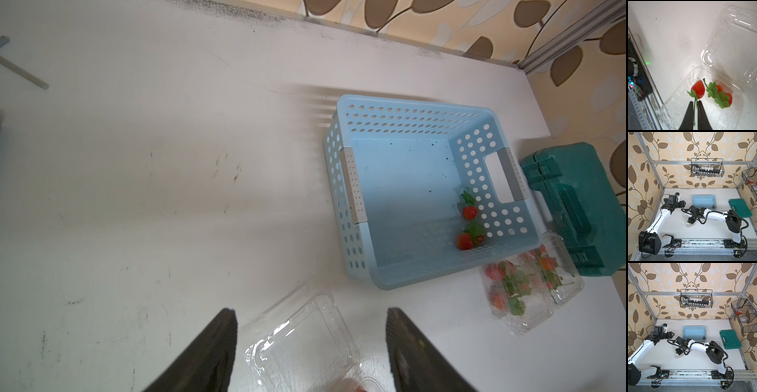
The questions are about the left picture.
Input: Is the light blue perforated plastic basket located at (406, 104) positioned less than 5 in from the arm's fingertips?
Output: no
